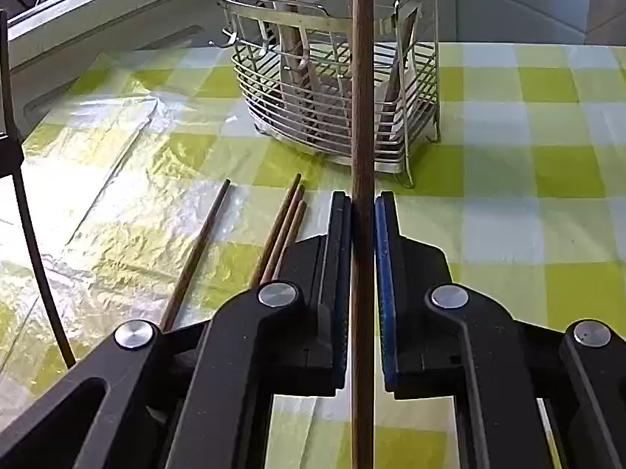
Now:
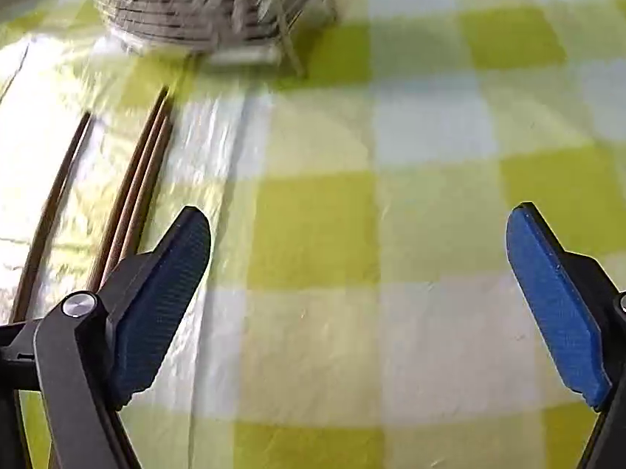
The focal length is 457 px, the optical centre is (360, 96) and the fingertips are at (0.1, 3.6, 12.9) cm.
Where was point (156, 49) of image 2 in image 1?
[290, 140]
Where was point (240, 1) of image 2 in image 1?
[377, 124]
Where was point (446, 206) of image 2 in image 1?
[506, 295]
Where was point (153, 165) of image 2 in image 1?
[292, 236]
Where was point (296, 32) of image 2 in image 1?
[413, 151]
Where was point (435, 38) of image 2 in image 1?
[512, 164]
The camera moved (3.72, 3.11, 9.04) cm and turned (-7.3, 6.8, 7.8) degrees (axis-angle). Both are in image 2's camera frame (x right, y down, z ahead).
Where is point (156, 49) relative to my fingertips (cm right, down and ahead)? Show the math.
In image 1: (290, 140)
Lens distortion: too large to triangulate
Depth by eye ≈ 27.2 cm
Right of the camera ≈ -13.1 cm
Down from the camera ≈ -3.0 cm
From the fingertips = (right, down, depth) − fingertips = (-13.1, -3.0, 27.2) − (0.1, 3.6, 12.9) = (-13.2, -6.6, 14.3) cm
Between the fingers? no
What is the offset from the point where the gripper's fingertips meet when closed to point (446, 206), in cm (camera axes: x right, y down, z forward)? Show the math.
In image 1: (506, 295)
Lens distortion: too large to triangulate
Depth by eye ≈ 19.4 cm
Right of the camera ≈ 3.8 cm
Down from the camera ≈ 4.9 cm
From the fingertips = (right, down, depth) − fingertips = (3.8, 4.9, 19.4) − (0.1, 3.6, 12.9) = (3.7, 1.3, 6.5) cm
Between the fingers? no
